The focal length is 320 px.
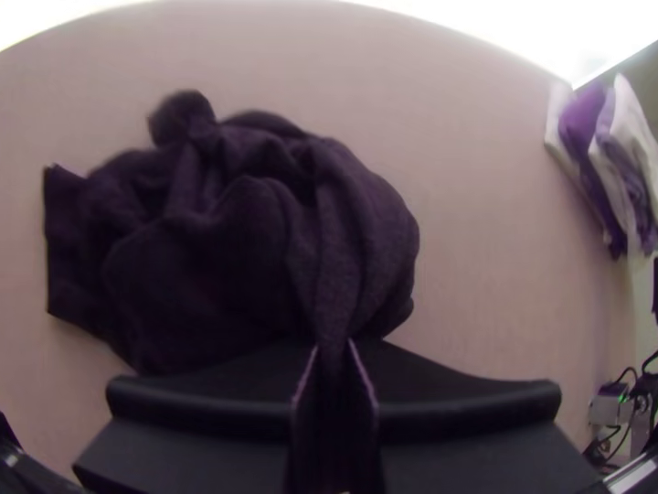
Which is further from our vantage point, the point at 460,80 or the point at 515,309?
the point at 460,80

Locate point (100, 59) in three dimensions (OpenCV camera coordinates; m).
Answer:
(-0.243, -0.200, 0.224)

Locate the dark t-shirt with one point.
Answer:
(236,238)

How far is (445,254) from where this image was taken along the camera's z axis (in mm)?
295

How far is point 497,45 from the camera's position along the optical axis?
44.5cm

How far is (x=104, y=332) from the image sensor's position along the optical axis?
177 millimetres

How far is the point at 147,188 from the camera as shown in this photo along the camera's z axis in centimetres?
19.3

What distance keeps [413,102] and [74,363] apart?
1.383 ft

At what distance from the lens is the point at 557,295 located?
0.350m

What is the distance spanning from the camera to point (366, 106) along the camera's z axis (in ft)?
0.997

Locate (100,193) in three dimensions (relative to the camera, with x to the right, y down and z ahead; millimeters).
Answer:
(-167, -40, 185)

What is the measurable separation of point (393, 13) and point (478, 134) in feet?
0.726

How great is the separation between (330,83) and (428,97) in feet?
0.411

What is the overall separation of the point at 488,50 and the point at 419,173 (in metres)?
0.351

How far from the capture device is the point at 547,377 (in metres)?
0.319

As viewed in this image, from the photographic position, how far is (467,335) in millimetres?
287

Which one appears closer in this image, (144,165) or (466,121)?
(144,165)

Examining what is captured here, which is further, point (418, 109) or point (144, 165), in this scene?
point (418, 109)
